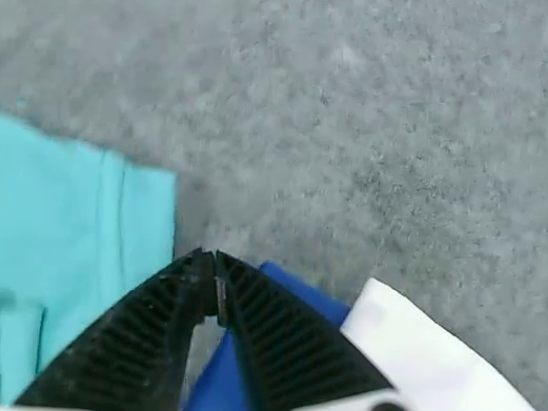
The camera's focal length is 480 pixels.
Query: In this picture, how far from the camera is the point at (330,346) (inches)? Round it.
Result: 4 in
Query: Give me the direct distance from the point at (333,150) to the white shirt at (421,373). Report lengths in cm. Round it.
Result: 10 cm
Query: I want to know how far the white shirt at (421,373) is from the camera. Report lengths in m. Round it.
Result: 0.20 m
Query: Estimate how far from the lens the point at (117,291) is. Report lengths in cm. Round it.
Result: 16 cm
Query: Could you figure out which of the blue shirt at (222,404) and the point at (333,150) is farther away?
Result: The point at (333,150)
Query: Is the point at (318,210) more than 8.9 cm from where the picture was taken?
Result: Yes
